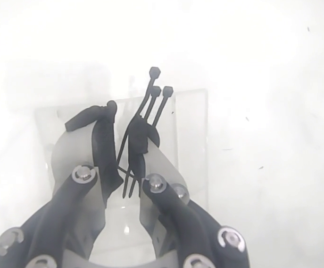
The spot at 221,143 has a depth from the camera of 18.3 cm.
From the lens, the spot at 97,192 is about 9.1 cm away.
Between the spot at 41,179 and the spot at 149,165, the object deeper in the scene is the spot at 41,179.
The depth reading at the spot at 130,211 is 17.3 cm.
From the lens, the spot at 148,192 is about 8.7 cm away.
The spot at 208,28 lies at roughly 15.7 cm from the camera.
